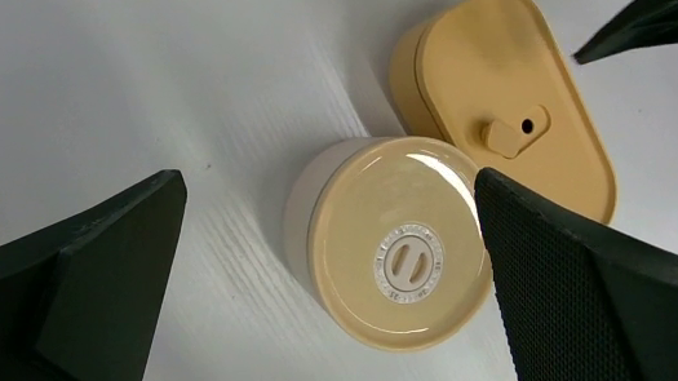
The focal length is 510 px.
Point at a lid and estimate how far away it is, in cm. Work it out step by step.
Pixel: (399, 264)
Endpoints: (382, 143), (412, 348)
Size in pixels = sqrt((412 - 382)^2 + (348 - 143)^2) = 207 px
Actual size: about 11.2 cm
Depth = focal length * actual size / size in pixels = 510 * 11.2 / 207 = 27.6 cm
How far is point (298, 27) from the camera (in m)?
0.32
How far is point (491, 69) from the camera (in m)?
0.32
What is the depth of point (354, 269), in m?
0.26
